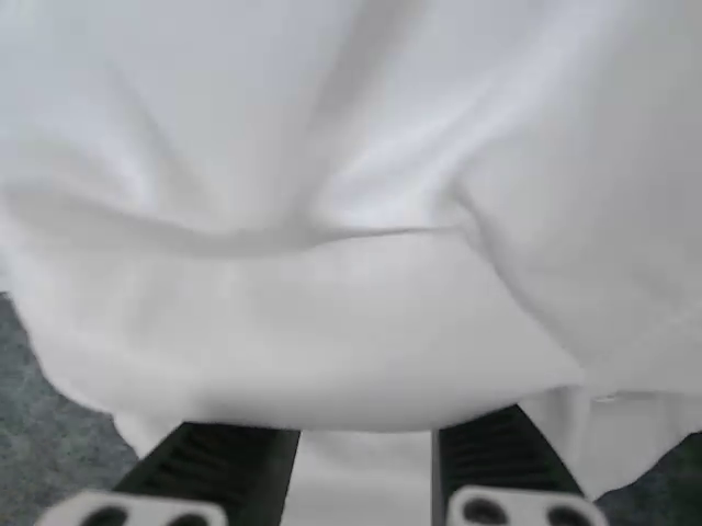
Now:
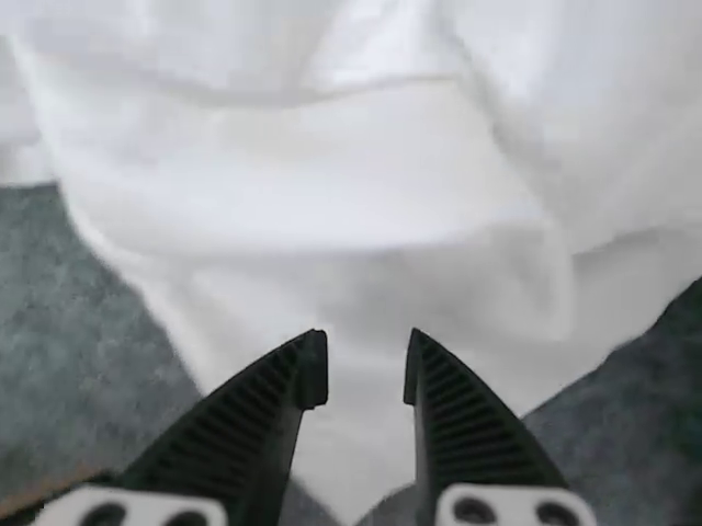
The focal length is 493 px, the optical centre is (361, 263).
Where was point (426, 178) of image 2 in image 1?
[426, 311]
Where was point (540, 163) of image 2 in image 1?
[545, 307]
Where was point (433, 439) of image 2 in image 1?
on the gripper
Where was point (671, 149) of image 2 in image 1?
[680, 305]
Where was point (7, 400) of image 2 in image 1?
out of view
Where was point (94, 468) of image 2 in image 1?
out of view
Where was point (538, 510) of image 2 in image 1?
on the gripper
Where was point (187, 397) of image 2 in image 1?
hidden
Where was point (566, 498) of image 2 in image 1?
on the gripper
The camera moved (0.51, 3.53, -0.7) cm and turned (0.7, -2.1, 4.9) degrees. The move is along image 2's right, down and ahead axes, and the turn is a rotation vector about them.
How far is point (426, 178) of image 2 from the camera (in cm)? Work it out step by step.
Match in image 1: (426, 311)
Lens distortion: small
With the camera's turn undone = (426, 311) rotated by (-0.7, 2.1, -4.9) degrees = (449, 311)
Disparity in y = 311 - 178 = 133 px
Pixels from centre = 311 - 263 = 48 px
Depth = (focal length * move down - pixels from centre * move ahead) / disparity = (493 * 3.53 - 48 * (-0.7)) / 133 = (1740.29 - (-33.6)) / 133 = 1773.89 / 133 = 13.3 cm
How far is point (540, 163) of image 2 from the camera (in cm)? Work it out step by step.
Match in image 1: (545, 307)
Lens distortion: small
With the camera's turn undone = (545, 307) rotated by (-0.7, 2.1, -4.9) degrees = (569, 297)
Disparity in y = 297 - 163 = 134 px
Pixels from centre = 297 - 263 = 34 px
Depth = (focal length * move down - pixels from centre * move ahead) / disparity = (493 * 3.53 - 34 * (-0.7)) / 134 = (1740.29 - (-23.8)) / 134 = 1764.09 / 134 = 13.2 cm
